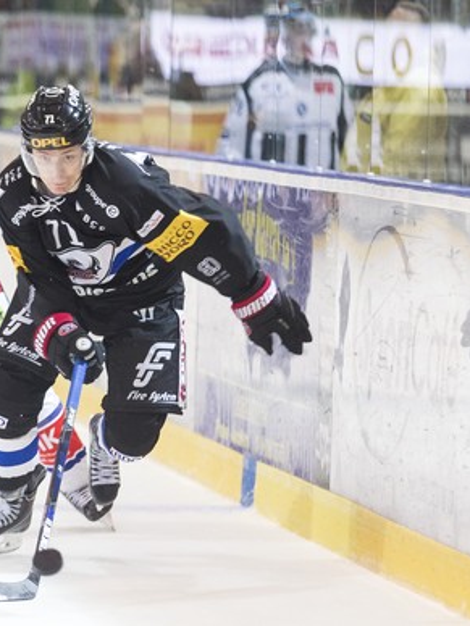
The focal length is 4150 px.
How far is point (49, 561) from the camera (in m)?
9.648
